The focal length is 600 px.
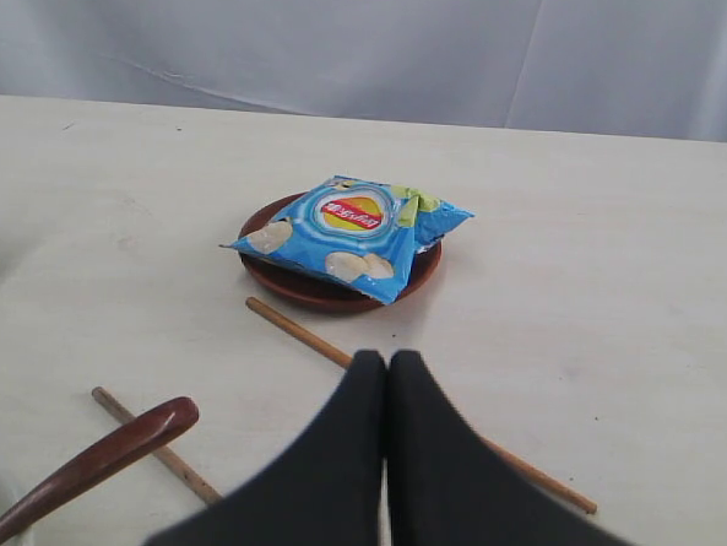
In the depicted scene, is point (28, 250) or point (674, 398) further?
point (28, 250)

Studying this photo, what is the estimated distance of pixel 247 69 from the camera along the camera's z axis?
0.950 metres

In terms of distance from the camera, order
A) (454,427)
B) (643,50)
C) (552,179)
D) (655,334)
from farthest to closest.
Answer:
(643,50), (552,179), (655,334), (454,427)

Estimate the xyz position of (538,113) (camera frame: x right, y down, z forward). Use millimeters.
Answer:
(270, -246, 919)

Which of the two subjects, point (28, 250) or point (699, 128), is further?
point (699, 128)

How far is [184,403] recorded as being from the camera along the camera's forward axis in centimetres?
23.7

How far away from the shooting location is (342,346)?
15.12 inches

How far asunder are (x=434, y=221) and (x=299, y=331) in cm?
11.8

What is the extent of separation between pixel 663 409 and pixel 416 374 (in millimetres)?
305

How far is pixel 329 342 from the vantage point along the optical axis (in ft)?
1.268

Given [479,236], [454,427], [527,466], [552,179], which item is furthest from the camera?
[552,179]

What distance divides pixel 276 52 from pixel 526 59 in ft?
1.248

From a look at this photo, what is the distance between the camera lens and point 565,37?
2.772 feet

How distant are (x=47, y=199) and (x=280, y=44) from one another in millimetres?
520

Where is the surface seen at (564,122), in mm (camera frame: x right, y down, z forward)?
(309, -232, 919)

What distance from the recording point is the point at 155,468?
31.1 centimetres

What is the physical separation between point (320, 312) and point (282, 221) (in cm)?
6.7

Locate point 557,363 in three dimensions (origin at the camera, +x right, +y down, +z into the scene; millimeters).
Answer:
(120, 56, 379)

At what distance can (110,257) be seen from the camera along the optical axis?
451mm

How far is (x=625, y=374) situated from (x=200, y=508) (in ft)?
0.837

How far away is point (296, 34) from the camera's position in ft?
2.989

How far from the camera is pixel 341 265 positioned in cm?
37.4

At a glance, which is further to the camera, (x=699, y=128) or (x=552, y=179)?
(x=699, y=128)
